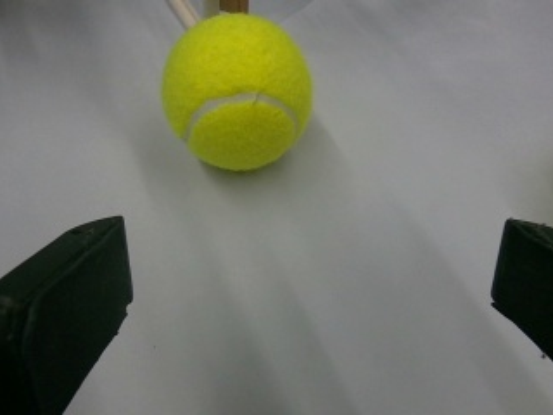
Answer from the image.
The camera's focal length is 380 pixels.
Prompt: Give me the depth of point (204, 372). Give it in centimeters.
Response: 14.3 cm.

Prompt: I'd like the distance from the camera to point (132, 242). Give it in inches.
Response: 6.7 in.

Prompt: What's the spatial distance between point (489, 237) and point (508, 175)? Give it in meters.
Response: 0.043 m.

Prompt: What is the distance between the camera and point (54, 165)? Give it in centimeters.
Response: 18.7 cm.

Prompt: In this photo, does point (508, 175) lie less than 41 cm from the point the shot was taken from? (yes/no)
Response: Yes.

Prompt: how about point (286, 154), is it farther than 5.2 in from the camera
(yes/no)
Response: Yes.

